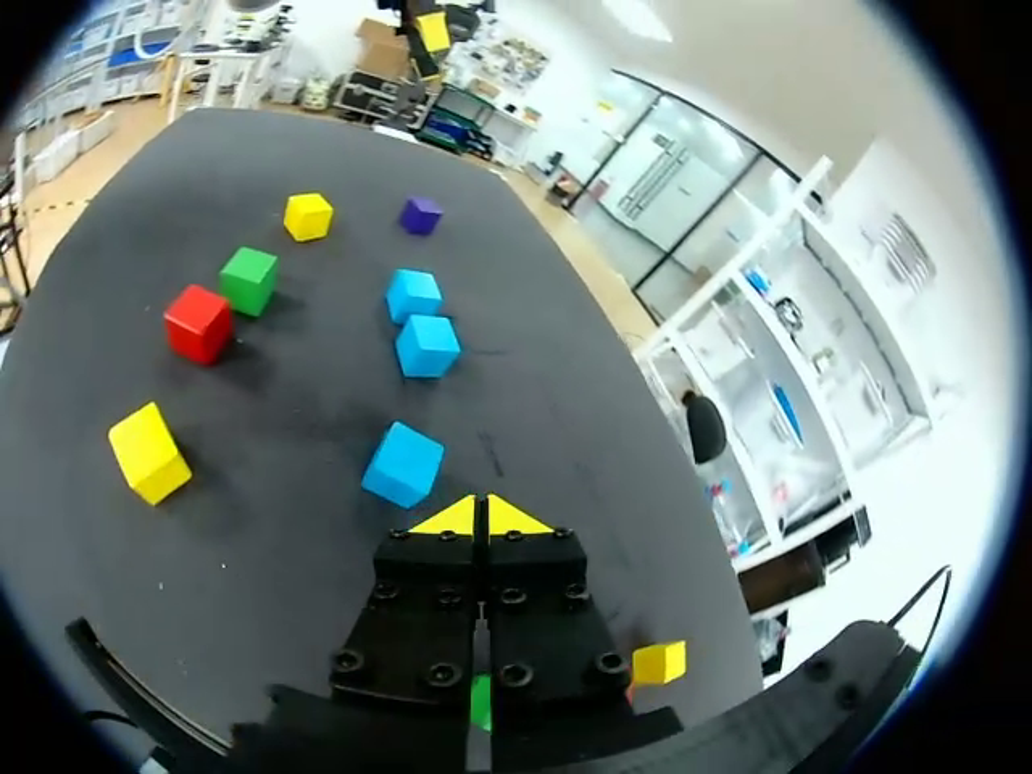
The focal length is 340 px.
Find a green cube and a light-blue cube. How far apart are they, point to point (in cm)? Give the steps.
Green cube: at (249, 274), depth ~ 16.2 cm
Light-blue cube: at (403, 468), depth ~ 15.5 cm
Gap in the image plane ~ 14.9 cm
Depth gap = 16.2 - 15.5 = 0.7 cm
Straight-line distance = sqrt(gap in the image plane**2 + depth gap**2) = sqrt(14.9**2 + 0.7**2) = 14.9 cm
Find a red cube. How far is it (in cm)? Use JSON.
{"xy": [210, 334], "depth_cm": 13.7}
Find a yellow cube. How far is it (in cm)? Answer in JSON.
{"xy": [310, 213], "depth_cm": 22.7}
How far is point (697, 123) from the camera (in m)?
2.567
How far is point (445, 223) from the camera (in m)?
0.393
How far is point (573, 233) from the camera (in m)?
3.479
